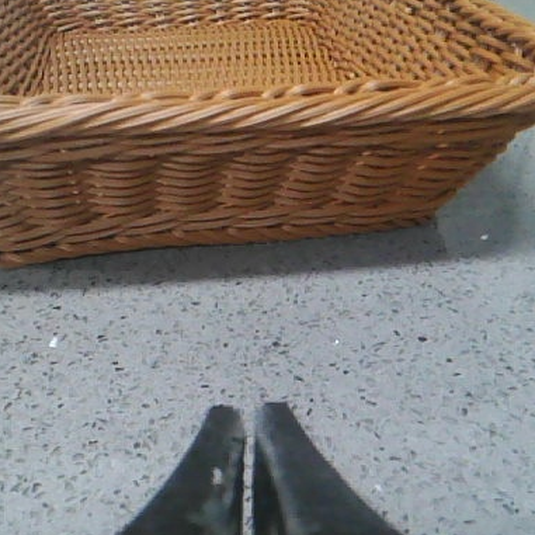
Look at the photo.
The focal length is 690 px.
<question>Please report the left/right offset of the brown basket at (204, 115) from the gripper.</question>
<answer>left by 0.01 m</answer>
<question>In the wrist cam view, is the brown basket at (204, 115) up or down from where the gripper points, and by how much?
A) down by 0.05 m B) up by 0.05 m</question>
<answer>B)</answer>
<question>What is the remaining forward travel for the fingers to reach the brown basket at (204, 115)?
A) 0.19 m B) 0.10 m</question>
<answer>B)</answer>
